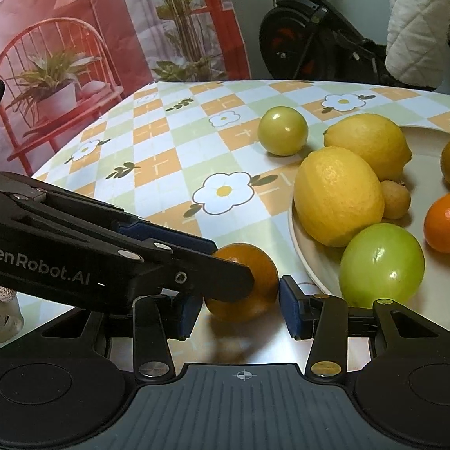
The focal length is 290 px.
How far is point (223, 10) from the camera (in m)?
0.88
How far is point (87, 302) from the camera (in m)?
0.08
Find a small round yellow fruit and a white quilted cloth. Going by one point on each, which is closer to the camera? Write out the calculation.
Small round yellow fruit: at (283, 129), depth ≈ 24.5 cm
White quilted cloth: at (431, 2), depth ≈ 40.7 cm
Compare the depths: 24.5 < 40.7
Closer: small round yellow fruit
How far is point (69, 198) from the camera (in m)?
0.14
